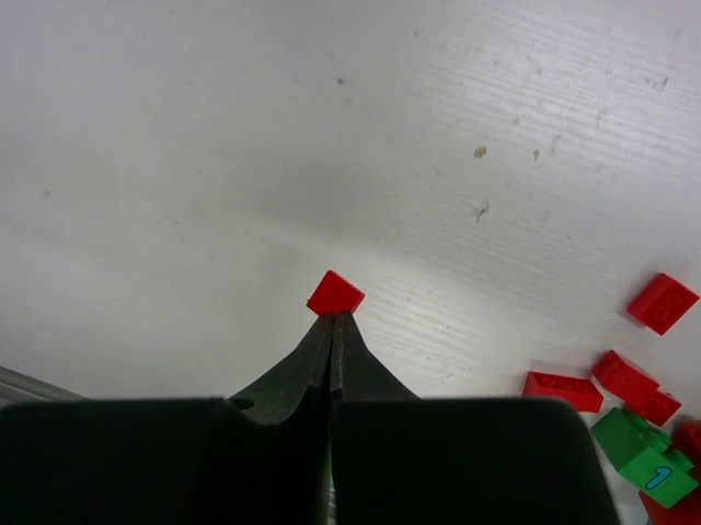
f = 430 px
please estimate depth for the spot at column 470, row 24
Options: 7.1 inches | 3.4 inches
7.1 inches
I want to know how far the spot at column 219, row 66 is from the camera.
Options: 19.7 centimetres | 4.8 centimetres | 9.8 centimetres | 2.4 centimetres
19.7 centimetres
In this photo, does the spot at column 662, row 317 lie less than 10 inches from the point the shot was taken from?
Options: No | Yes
Yes
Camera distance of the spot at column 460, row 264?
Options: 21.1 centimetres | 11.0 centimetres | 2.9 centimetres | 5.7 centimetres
21.1 centimetres
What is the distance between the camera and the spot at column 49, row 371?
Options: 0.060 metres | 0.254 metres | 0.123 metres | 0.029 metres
0.254 metres
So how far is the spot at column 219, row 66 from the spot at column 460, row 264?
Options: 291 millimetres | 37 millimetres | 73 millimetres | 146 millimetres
146 millimetres
